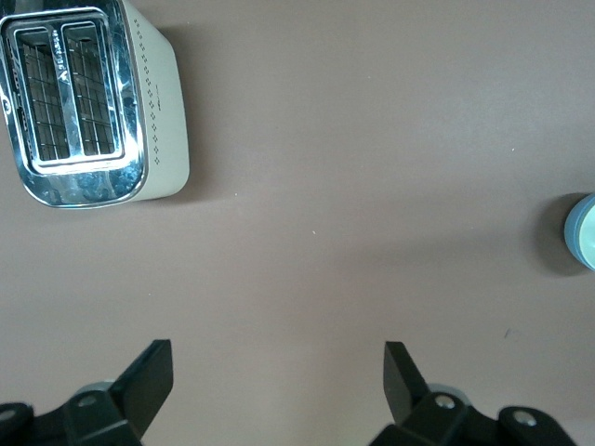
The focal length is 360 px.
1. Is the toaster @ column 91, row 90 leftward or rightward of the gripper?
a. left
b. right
a.
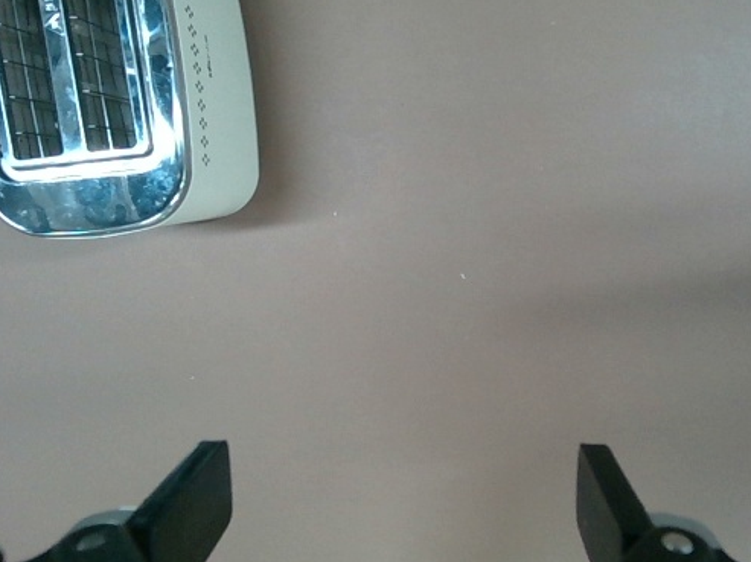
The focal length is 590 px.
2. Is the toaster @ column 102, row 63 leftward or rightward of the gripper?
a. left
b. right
a.
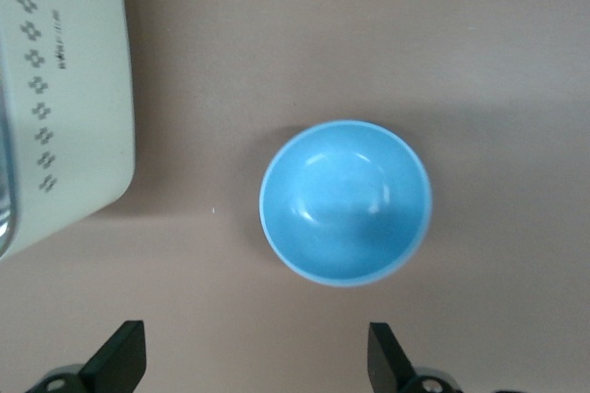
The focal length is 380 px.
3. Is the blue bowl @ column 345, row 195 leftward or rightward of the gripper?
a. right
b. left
a.
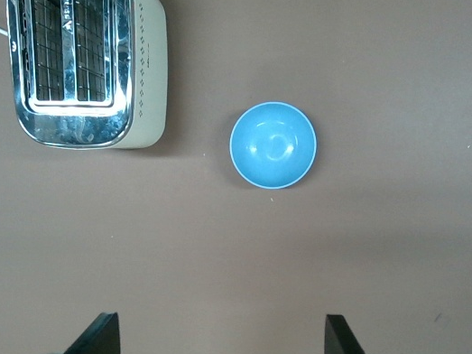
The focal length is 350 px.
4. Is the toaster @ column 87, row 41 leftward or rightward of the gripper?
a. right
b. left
b.
